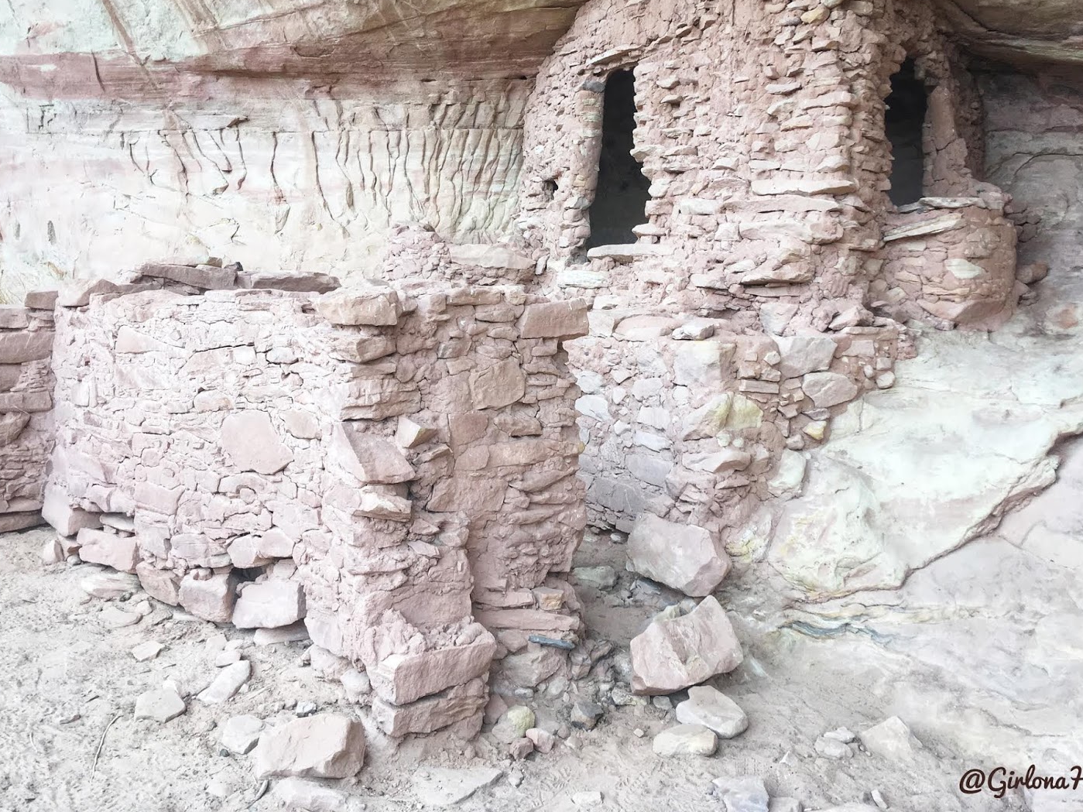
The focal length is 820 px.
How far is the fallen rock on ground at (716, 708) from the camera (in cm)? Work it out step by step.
Edge pixels: (678, 703), (746, 727)
Physical size ≈ 28.2 cm
Size in the image = √((746 − 678)² + (727 − 703)²) = 72 px
Depth = focal length × physical size ÷ size in the image = 820 × 28.2 ÷ 72 = 321.2 cm
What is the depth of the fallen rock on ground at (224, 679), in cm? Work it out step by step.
Edge pixels: (248, 660), (207, 704)
Physical size ≈ 22.9 cm
Size in the image = √((248 − 207)² + (704 − 660)²) = 60 px
Depth = focal length × physical size ÷ size in the image = 820 × 22.9 ÷ 60 = 313.0 cm
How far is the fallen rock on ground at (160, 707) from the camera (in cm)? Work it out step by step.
Edge pixels: (135, 706), (185, 706)
Physical size ≈ 18.7 cm
Size in the image = 185 − 135 = 50 px
Depth = focal length × physical size ÷ size in the image = 820 × 18.7 ÷ 50 = 306.7 cm
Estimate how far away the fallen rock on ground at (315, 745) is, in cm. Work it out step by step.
Edge pixels: (252, 751), (365, 751)
Physical size ≈ 36.9 cm
Size in the image = 365 − 252 = 113 px
Depth = focal length × physical size ÷ size in the image = 820 × 36.9 ÷ 113 = 267.8 cm
